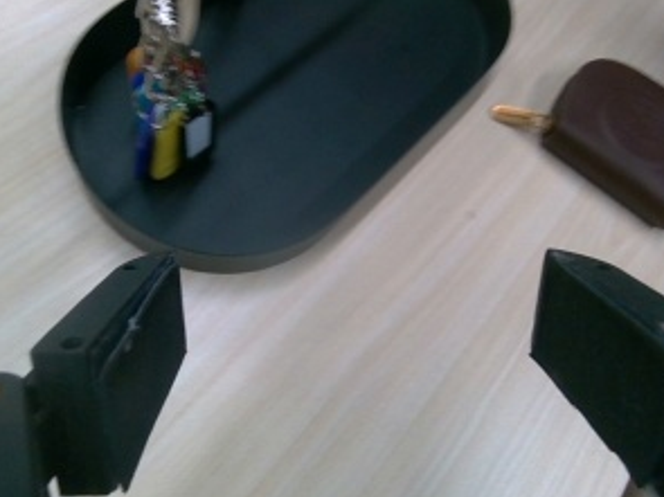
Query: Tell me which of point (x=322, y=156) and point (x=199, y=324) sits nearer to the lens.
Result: Point (x=199, y=324).
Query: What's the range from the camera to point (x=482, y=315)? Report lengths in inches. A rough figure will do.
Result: ~11 inches.
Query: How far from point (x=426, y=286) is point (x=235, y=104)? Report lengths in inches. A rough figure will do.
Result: ~6 inches.
